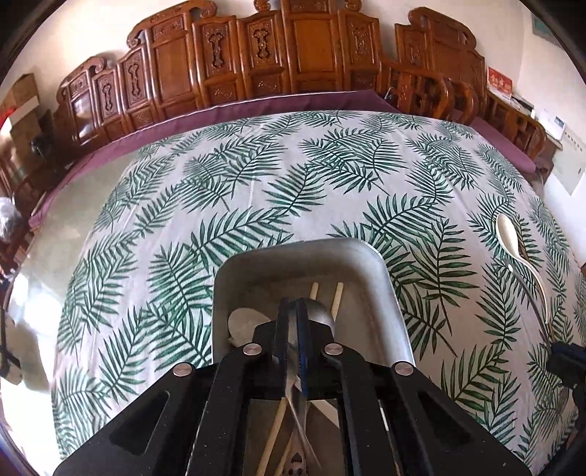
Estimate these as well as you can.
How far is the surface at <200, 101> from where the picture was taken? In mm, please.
873
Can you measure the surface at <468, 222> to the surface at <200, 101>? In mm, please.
1175
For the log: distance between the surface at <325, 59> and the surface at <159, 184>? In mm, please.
993
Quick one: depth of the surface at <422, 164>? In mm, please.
314
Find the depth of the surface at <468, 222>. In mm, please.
236
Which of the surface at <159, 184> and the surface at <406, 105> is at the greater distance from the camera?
surface at <406, 105>
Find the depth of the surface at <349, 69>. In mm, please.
814
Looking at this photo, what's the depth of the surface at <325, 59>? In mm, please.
784
